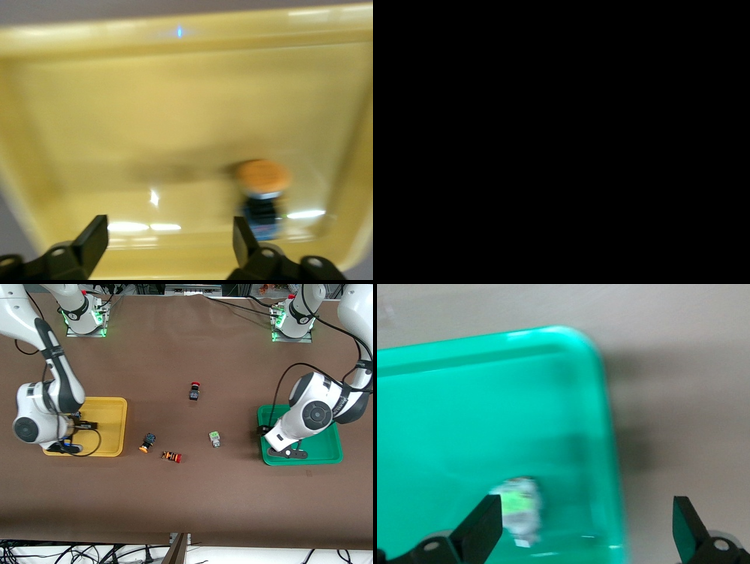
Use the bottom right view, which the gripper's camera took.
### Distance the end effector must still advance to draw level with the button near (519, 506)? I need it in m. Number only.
0.110

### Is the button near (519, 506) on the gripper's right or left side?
left

